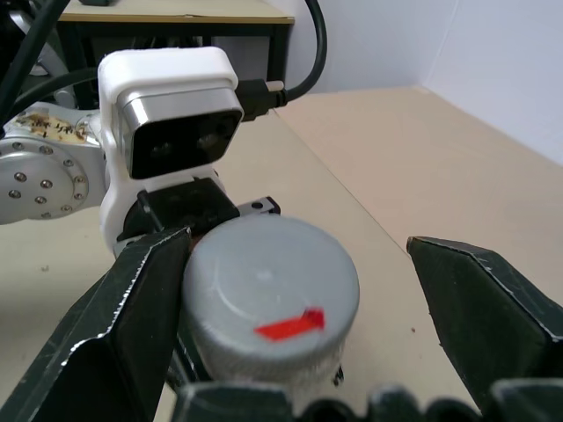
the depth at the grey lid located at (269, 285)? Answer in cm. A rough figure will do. 8
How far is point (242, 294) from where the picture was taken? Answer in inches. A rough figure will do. 3
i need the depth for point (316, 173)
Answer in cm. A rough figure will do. 49
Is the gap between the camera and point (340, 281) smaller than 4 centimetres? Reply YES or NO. NO
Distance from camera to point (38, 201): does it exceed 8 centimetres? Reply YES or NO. YES
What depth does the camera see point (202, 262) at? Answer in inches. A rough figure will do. 4
